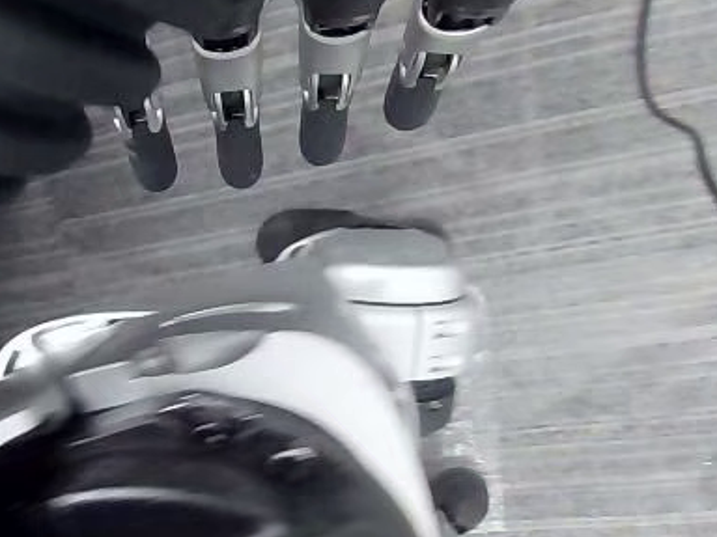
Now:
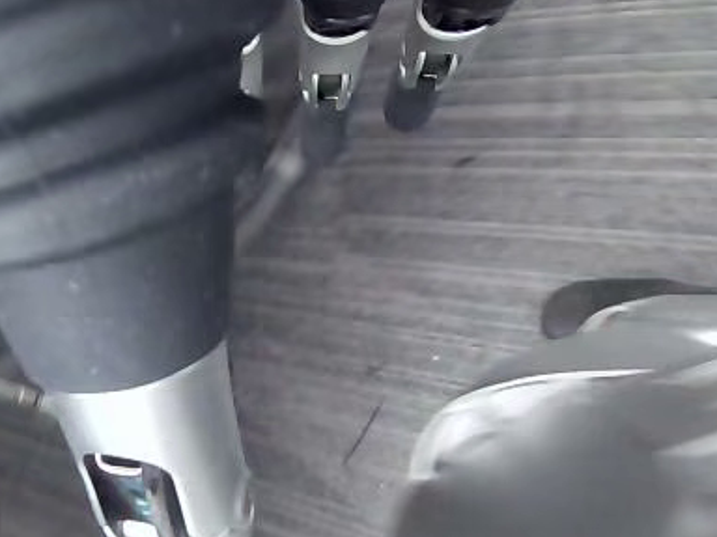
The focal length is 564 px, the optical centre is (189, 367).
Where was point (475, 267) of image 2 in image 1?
[199, 231]
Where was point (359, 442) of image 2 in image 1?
hidden
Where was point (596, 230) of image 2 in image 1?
[278, 174]
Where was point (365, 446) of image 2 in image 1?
hidden
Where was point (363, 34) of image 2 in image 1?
on the gripper
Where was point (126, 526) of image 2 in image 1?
on the gripper
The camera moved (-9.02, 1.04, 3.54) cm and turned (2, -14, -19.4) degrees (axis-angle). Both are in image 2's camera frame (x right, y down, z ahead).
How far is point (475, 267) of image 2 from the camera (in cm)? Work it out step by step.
Same point in image 1: (199, 231)
Lens distortion: small
Corrected for the turn = (199, 231) rotated by (-2, 14, 19.4) degrees = (381, 281)
Shift in x = 381 - 475 = -94 px
Pixels from centre = 381 - 189 = 192 px
Depth = (focal length * move right - pixels from centre * move ahead) / shift = (564 * (-9.02) - 192 * 3.54) / (-94) = (-5087.28 - 679.68) / (-94) = -5766.96 / (-94) = 61.4 cm
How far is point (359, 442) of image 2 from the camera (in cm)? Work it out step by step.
Same point in image 1: hidden, so can't triangulate
Estimated depth: about 67.3 cm
